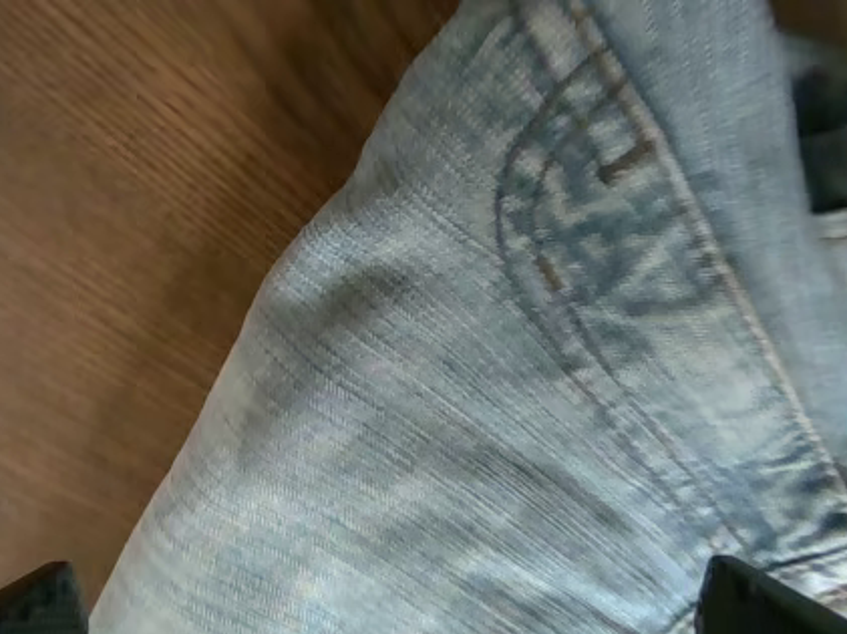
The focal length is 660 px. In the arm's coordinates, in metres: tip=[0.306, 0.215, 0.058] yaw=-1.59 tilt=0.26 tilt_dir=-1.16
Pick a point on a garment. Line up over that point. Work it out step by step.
Garment: pixel (540, 403)
Going straight down, the gripper lands at: (344, 465)
Gap right in the picture ≈ 0.040 m
Gap up in the picture ≈ 0.012 m
Picture right, in the arm's axes = (cos(yaw), sin(yaw)) = (cos(-1.59), sin(-1.59)) = (-0.019, -1.000)
Picture up, in the arm's axes = (-sin(yaw), cos(yaw)) = (1.000, -0.019)
Move = gap right × picture right + gap up × picture up = 0.040 × (-0.019, -1.000) + 0.012 × (1.000, -0.019) = (0.011, -0.040) m
Target = tip + move = (0.306, 0.215) + (0.011, -0.040) = (0.317, 0.175) m
Length of the move = √(0.011² + (-0.040)²) = 0.041 m
Lined up to begin with (within 0.02 m)? 0.041 ≥ 0.02, so no
